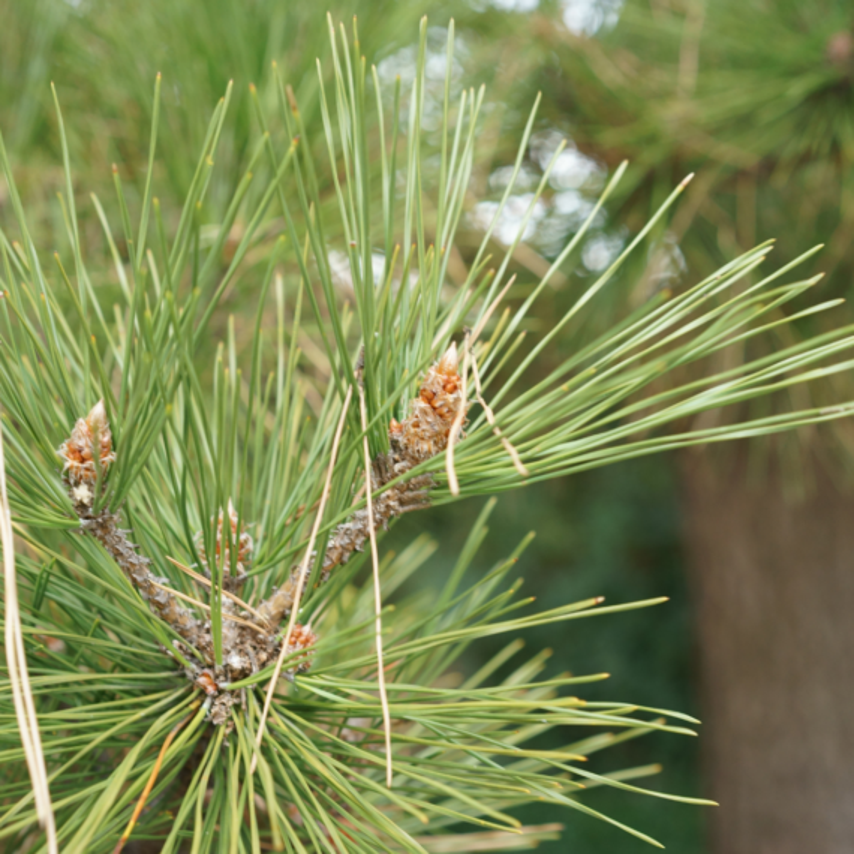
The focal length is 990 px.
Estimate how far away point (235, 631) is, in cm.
22.7
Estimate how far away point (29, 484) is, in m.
0.211
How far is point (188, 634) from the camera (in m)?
0.225
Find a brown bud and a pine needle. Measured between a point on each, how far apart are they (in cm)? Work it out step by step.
Brown bud: pixel (87, 450), depth: about 20.6 cm
Pine needle: pixel (376, 594), depth: about 19.7 cm
Offset across the image: about 6.7 cm
Depth offset = 20.6 - 19.7 = 0.9 cm
Total distance = sqrt(offset across the image^2 + depth offset^2) = sqrt(6.7^2 + 0.9^2) = 6.8 cm
